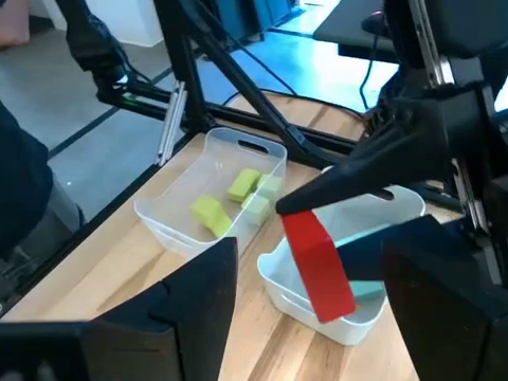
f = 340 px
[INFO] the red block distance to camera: 12.0 cm
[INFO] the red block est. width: 1.4 cm
